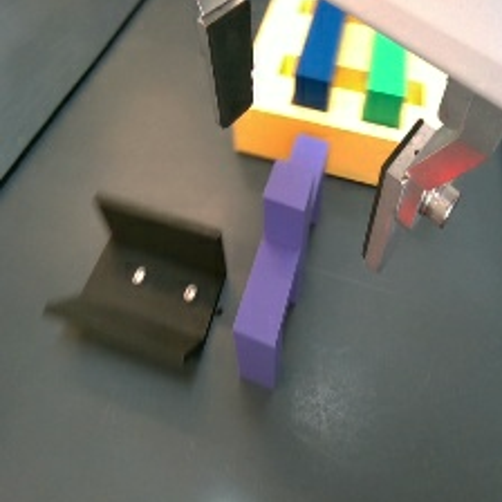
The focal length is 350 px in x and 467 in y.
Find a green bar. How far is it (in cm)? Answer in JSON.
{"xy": [386, 77], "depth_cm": 33.8}
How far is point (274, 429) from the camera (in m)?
0.27
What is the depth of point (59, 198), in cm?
37.0
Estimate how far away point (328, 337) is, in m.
0.30
